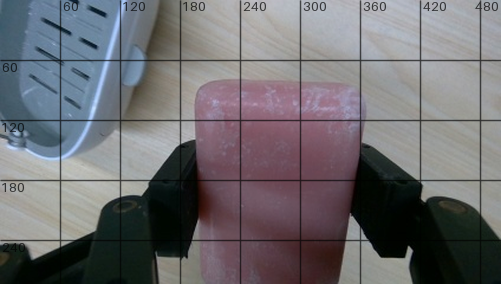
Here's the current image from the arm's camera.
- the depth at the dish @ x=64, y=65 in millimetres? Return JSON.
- {"result_mm": 140}
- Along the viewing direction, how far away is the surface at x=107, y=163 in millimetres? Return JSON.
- {"result_mm": 185}
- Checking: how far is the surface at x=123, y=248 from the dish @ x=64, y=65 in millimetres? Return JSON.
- {"result_mm": 131}
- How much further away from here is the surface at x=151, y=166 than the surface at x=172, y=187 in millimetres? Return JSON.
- {"result_mm": 112}
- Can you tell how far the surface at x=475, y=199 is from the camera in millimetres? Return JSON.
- {"result_mm": 164}
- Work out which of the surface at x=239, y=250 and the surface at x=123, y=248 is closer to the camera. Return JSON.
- {"result": "surface at x=123, y=248"}
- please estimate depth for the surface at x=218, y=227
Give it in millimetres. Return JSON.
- {"result_mm": 84}
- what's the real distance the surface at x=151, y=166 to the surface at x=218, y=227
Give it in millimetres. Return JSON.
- {"result_mm": 114}
